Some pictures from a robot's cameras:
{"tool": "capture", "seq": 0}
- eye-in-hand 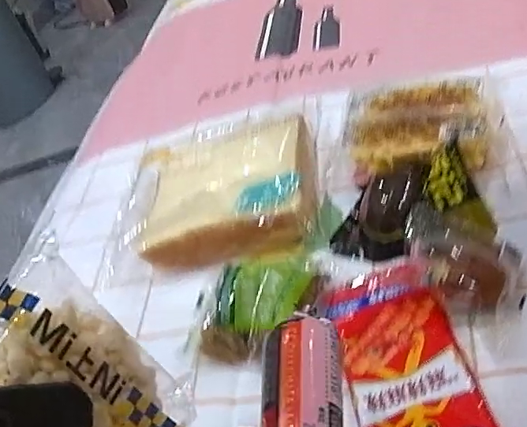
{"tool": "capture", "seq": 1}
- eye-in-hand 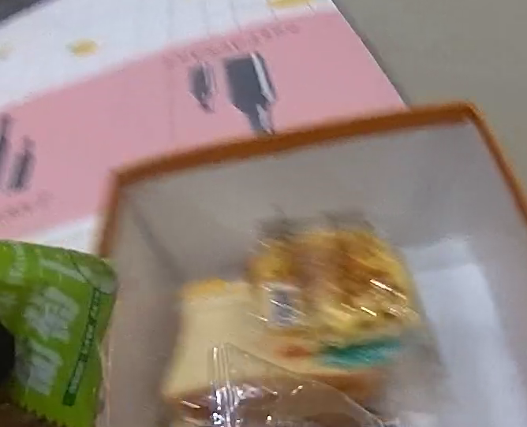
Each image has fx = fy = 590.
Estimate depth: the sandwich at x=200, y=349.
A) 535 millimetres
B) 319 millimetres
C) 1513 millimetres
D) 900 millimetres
B) 319 millimetres
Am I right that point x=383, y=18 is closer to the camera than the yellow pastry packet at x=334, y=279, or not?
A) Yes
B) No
B) No
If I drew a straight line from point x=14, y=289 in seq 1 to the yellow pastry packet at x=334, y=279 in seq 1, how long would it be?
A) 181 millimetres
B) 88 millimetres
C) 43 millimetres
A) 181 millimetres
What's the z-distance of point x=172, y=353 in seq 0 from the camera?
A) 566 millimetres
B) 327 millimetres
B) 327 millimetres
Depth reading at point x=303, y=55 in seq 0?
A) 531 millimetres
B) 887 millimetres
A) 531 millimetres
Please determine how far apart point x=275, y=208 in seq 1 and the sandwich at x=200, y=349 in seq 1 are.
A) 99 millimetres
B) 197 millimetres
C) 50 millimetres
A) 99 millimetres
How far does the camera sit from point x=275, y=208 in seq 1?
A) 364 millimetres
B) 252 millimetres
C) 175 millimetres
A) 364 millimetres
